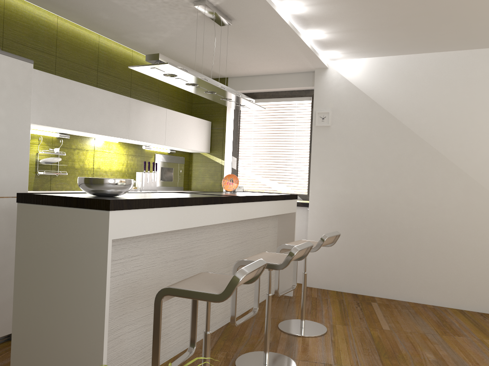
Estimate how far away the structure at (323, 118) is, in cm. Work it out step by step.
Opposite edges: (315, 118), (331, 118)
True size ≈ 18.6 cm
Apparent size = 331 − 315 = 16 px
Focal length ≈ 420 px
Depth = focal length × true size ÷ apparent size = 420 × 18.6 ÷ 16 = 488.3 cm
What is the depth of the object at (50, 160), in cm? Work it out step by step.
Opposite edges: (39, 161), (61, 159)
True size ≈ 19.5 cm
Apparent size = √((61 − 39)² + (161 − 159)²) = 22 px
Depth = focal length × true size ÷ apparent size = 420 × 19.5 ÷ 22 = 372.3 cm
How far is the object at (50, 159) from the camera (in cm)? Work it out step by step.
Opposite edges: (40, 160), (61, 160)
True size ≈ 18.9 cm
Apparent size = 61 − 40 = 21 px
Depth = focal length × true size ÷ apparent size = 420 × 18.9 ÷ 21 = 378.0 cm
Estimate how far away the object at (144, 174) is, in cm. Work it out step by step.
Opposite edges: (145, 161), (143, 190)
True size ≈ 33.6 cm
Apparent size = √((145 − 143)² + (190 − 161)²) = 29 px
Depth = focal length × true size ÷ apparent size = 420 × 33.6 ÷ 29 = 486.6 cm
